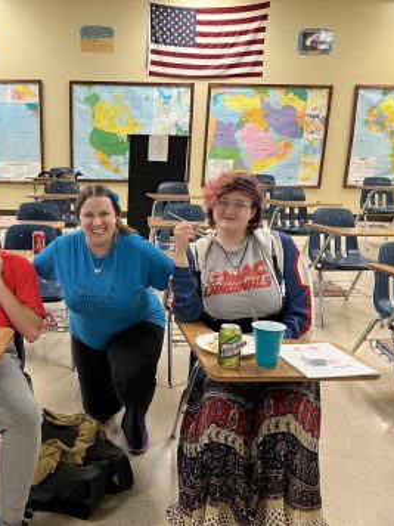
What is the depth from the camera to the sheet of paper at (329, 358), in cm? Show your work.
Edges: (281, 346), (378, 375)
True span across the line of sight ≈ 30.1 cm
Span in the image = √((378 − 281)² + (375 − 346)²) = 101 px
Focal length ≈ 500 px
Distance from the camera = focal length × true span ÷ span in the image = 500 × 30.1 ÷ 101 = 149.0 cm
